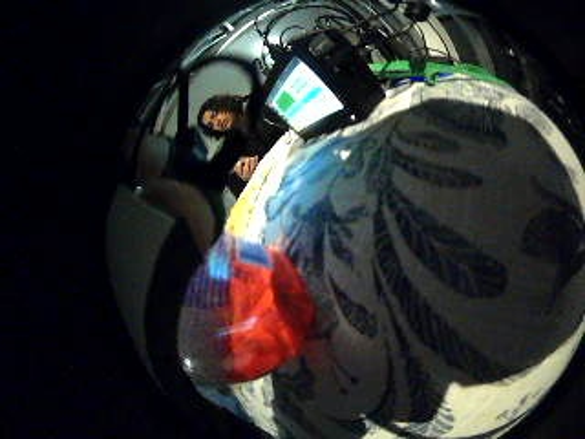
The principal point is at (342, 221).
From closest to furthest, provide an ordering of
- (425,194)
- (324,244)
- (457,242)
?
(457,242), (425,194), (324,244)

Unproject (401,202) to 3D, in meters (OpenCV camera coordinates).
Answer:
(0.032, -0.011, 0.079)

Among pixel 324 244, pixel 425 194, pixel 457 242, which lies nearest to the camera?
pixel 457 242

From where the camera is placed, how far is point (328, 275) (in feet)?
0.301

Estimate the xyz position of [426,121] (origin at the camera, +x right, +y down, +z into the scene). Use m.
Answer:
(0.067, -0.080, 0.090)

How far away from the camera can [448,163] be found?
0.066 metres

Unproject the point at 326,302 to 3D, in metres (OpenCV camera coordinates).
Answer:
(-0.010, 0.050, 0.083)

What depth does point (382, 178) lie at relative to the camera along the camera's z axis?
0.097 metres

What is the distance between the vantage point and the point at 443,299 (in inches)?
1.67

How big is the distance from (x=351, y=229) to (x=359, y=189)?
32 millimetres

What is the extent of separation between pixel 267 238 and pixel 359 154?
144 millimetres

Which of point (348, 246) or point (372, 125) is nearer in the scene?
point (348, 246)

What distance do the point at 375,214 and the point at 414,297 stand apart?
0.168 feet

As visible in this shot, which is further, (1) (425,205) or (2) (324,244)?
(2) (324,244)

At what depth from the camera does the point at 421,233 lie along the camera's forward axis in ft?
0.208

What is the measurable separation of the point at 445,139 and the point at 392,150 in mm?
41

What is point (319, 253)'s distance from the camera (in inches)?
4.14

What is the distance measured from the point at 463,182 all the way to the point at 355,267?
7.3 cm

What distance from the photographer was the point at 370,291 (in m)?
0.070

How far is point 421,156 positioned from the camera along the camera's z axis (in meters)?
0.082

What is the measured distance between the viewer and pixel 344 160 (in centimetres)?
13.7

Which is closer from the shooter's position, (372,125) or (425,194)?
(425,194)

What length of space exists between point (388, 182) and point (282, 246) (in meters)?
0.112
